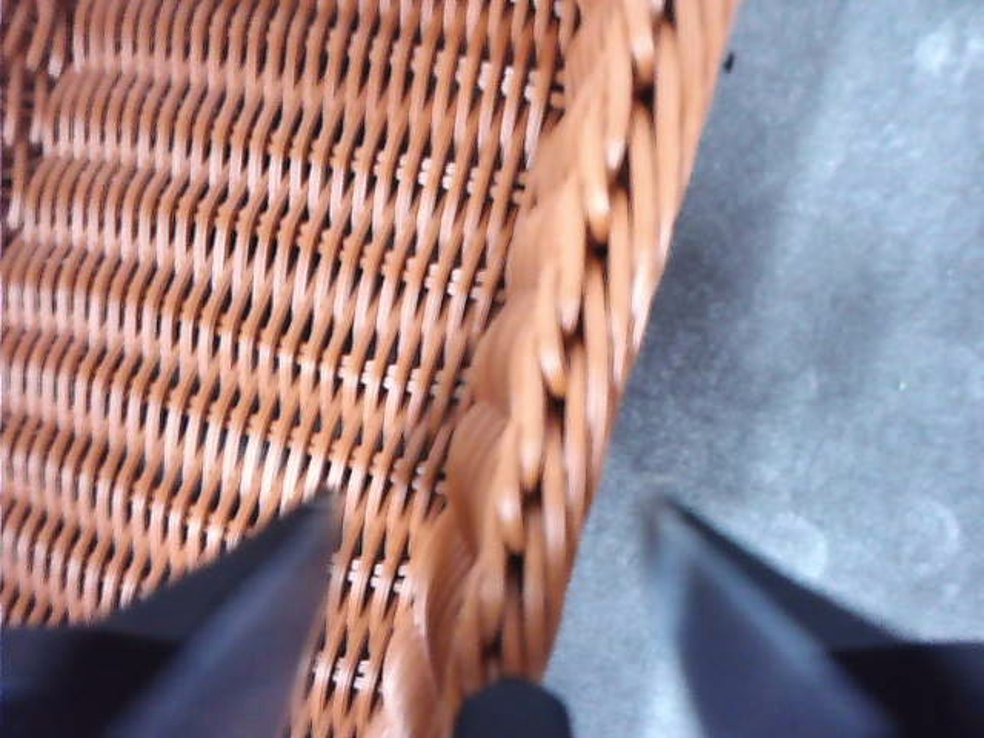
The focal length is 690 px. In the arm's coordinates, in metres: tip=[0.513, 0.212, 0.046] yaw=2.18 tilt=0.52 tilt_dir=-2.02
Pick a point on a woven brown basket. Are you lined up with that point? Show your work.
Woven brown basket: at (340, 245)
Going straight down, the gripper lands at: (503, 500)
Gap right in the image ≈ -0.041 m
Gap up in the image ≈ 0.055 m
Image right, in the arm's axes = (cos(yaw), sin(yaw)) = (cos(2.18), sin(2.18)) = (-0.572, 0.820)
Image up, in the arm's axes = (-sin(yaw), cos(yaw)) = (-0.820, -0.572)
Move = gap right × image right + gap up × image up = -0.041 × (-0.572, 0.820) + 0.055 × (-0.820, -0.572) = (-0.022, -0.065) m
Goal = tip + move = (0.513, 0.212) + (-0.022, -0.065) = (0.491, 0.147) m
Length of the move = √((-0.022)² + (-0.065)²) = 0.069 m
Lined up (within 0.02 m)? 0.069 ≥ 0.02, so no
